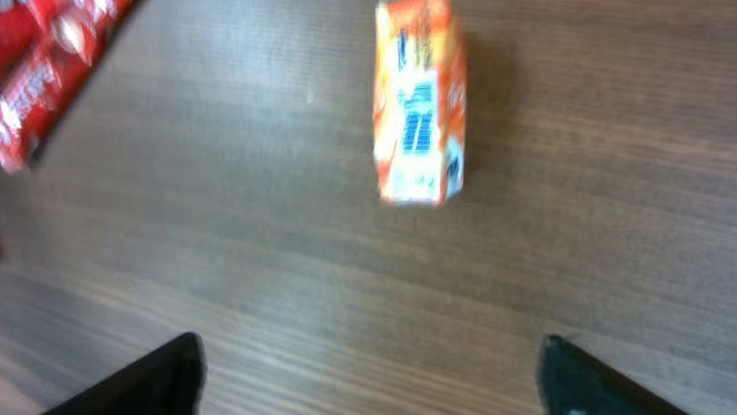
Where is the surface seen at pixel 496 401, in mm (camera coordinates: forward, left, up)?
(210, -67, -102)

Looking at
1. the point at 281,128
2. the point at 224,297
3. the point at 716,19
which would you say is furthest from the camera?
the point at 224,297

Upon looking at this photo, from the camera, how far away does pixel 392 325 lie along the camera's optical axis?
0.219m

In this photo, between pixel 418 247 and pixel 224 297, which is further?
pixel 224 297

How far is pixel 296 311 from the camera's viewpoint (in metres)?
0.234

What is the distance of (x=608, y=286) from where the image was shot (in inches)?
7.28

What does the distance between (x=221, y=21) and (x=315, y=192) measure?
105mm

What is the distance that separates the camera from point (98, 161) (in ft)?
0.838

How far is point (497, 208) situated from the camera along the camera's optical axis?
0.632 ft

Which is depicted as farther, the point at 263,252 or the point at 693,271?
the point at 263,252

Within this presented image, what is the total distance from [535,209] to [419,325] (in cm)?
8.5

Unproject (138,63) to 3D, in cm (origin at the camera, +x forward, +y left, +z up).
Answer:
(23.5, 13.5, 8.4)

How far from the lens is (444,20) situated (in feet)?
0.453

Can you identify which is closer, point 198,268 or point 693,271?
point 693,271

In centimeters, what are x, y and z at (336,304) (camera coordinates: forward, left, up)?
(22.6, 1.8, -5.4)

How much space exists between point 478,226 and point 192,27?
0.616 feet

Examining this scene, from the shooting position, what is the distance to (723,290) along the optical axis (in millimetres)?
172

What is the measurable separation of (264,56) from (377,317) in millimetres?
153

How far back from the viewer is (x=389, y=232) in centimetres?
21.0

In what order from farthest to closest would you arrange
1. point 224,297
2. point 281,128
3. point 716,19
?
point 224,297
point 281,128
point 716,19

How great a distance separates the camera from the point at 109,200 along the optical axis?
0.848ft

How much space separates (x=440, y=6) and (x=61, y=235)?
0.947 feet

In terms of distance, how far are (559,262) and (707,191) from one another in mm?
66
